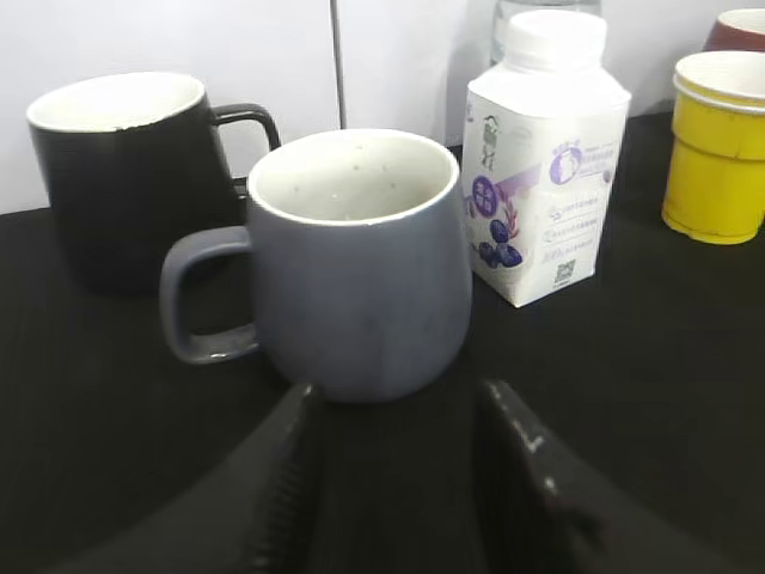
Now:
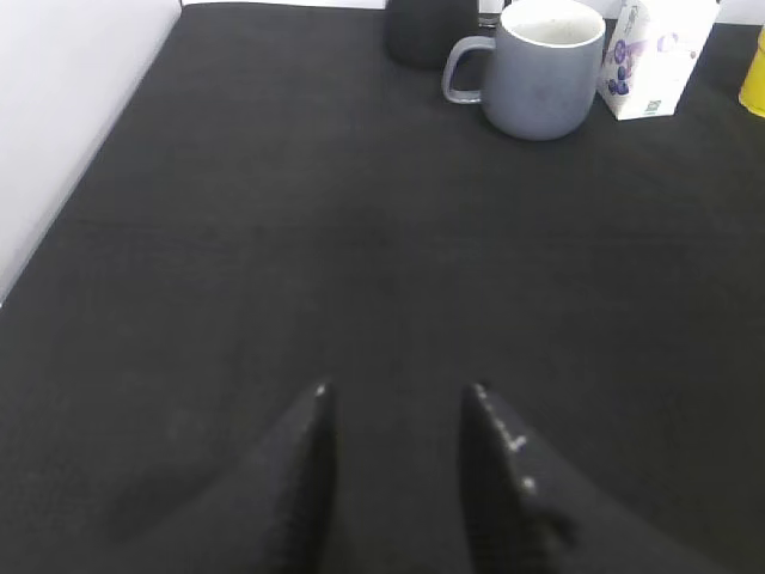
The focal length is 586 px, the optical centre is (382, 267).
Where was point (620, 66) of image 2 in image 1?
[494, 220]
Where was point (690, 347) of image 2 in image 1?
out of view
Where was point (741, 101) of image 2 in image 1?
[672, 224]
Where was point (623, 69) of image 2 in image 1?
[500, 225]
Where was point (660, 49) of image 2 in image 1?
[557, 179]
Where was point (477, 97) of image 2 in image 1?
[250, 340]
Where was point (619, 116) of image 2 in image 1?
[517, 301]
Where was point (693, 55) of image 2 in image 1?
[608, 177]
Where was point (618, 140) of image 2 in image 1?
[538, 351]
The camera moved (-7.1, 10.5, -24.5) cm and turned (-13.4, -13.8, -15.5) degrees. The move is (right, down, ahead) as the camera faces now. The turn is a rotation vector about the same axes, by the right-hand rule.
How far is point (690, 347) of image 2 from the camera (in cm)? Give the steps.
Same point in image 1: out of view, so can't triangulate
Estimated depth ≈ 33.6 cm
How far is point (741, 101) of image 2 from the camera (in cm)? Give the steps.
Same point in image 1: (672, 224)
Lens distortion: small
Without the rotation = (672, 224) rotated by (13.4, 13.8, 15.5) degrees = (911, 182)
Parallax in x = 911 − 741 = 170 px
Pixels from centre = 911 − 382 = 529 px
Depth = (focal length × move right − pixels from centre × move ahead) ÷ parallax = (586 × (-7.1) − 529 × (-24.5)) ÷ 170 = (-4160.6 − (-12960.5)) ÷ 170 = 8799.9 ÷ 170 = 51.8 cm
